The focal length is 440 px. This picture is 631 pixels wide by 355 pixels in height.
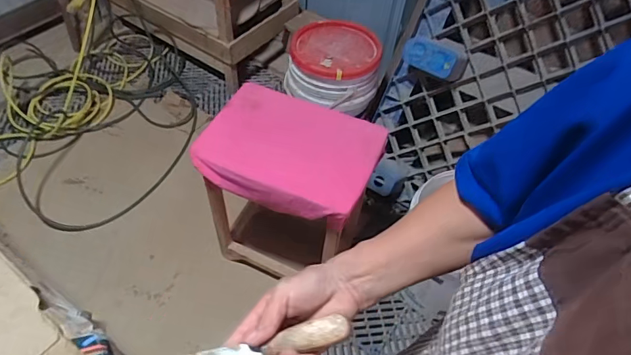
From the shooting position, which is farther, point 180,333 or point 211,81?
point 211,81

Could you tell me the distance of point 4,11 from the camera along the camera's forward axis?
174.8 cm

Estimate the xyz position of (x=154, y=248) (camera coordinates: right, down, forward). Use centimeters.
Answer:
(-54.2, 23.9, 142.7)

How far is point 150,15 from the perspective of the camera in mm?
1868

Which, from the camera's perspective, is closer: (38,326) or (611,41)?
(38,326)

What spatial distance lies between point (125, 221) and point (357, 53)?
0.969m

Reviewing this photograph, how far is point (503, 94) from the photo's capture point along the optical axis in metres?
1.426

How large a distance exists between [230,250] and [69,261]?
549 millimetres

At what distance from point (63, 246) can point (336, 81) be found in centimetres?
108.4

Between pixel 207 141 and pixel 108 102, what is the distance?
1112 mm

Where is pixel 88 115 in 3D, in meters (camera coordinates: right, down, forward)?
(-0.954, -0.261, 1.767)

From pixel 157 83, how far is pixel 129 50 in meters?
0.253

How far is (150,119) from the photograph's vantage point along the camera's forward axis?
179.2 cm

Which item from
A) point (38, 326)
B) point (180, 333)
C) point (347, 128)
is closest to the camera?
point (38, 326)

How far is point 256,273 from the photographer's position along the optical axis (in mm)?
1433

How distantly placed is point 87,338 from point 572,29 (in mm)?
1433

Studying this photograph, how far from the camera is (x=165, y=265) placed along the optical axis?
1.406 metres

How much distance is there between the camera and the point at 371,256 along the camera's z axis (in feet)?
1.415

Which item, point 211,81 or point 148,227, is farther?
point 211,81

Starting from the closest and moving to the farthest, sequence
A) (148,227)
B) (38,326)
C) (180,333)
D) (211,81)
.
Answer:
(38,326) < (180,333) < (148,227) < (211,81)

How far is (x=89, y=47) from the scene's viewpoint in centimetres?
201.5

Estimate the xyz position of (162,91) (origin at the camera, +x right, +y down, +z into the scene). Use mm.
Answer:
(-691, -386, 1914)

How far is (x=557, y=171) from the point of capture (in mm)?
301
